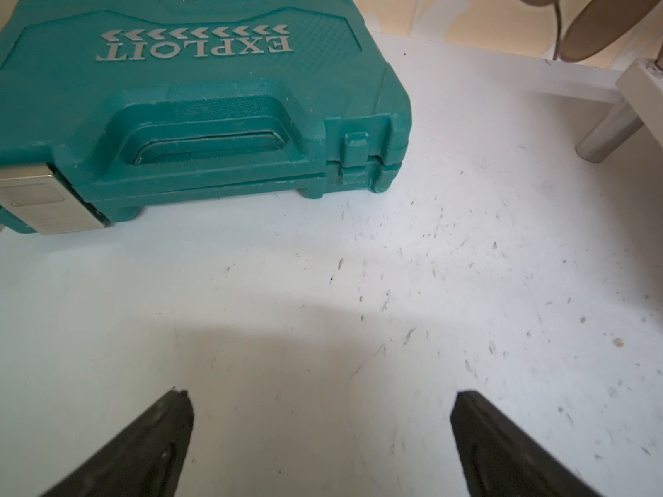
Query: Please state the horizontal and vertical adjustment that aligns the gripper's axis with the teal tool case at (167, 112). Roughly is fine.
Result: left 9 cm, up 8 cm
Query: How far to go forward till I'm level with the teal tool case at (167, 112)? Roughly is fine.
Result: approximately 11 cm
